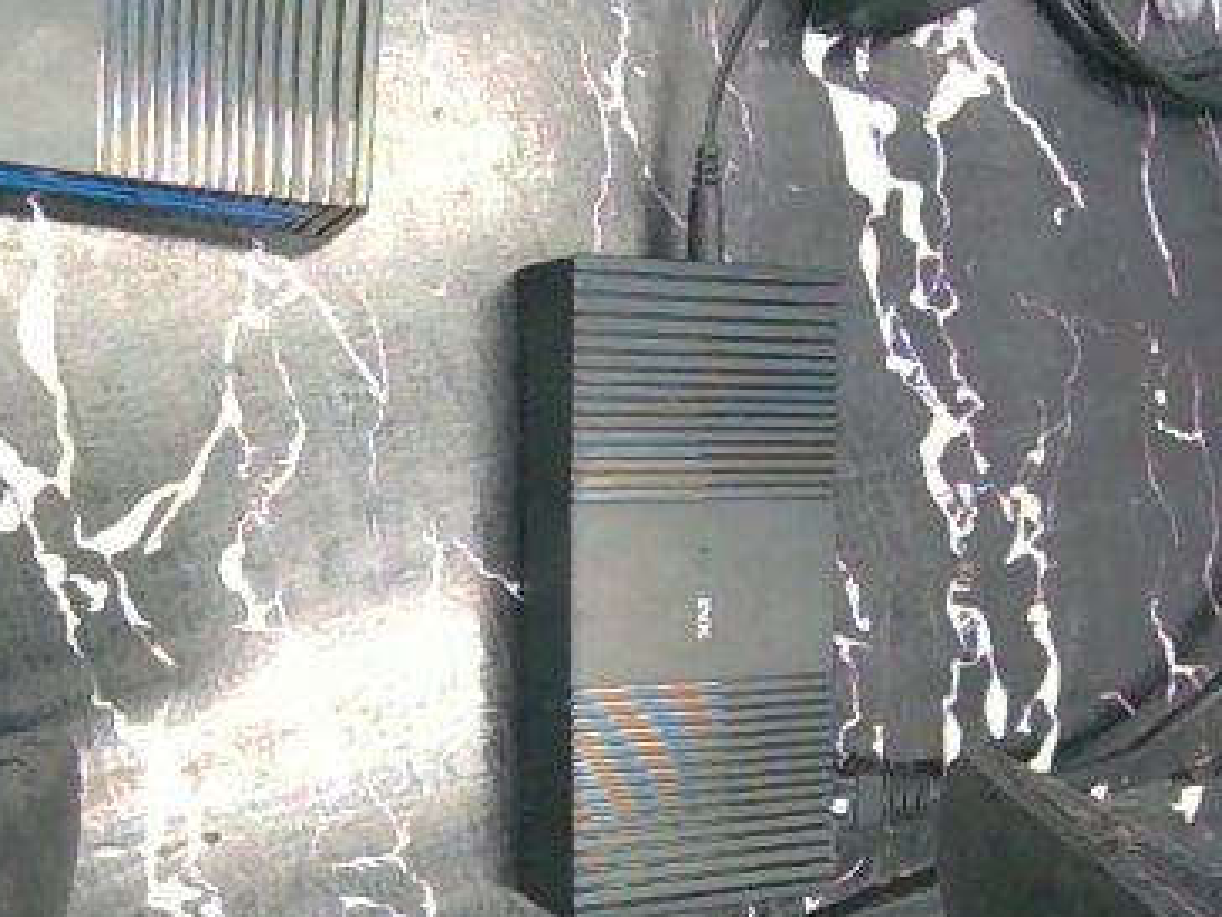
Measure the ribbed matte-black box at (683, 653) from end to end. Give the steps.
Physical size ≈ 13.7 cm
Opposite edges: (683, 263), (683, 908)
Size in the image = 908 - 263 = 645 px
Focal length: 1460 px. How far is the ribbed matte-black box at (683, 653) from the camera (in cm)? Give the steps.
Distance = focal length × physical size / size in the image = 1460 × 13.7 / 645 = 31.0 cm
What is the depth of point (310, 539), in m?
0.304
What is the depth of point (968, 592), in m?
0.369
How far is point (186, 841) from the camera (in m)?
0.299
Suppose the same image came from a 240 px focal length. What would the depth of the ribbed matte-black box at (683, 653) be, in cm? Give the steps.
Distance = focal length × physical size / size in the image = 240 × 13.7 / 645 = 5.1 cm
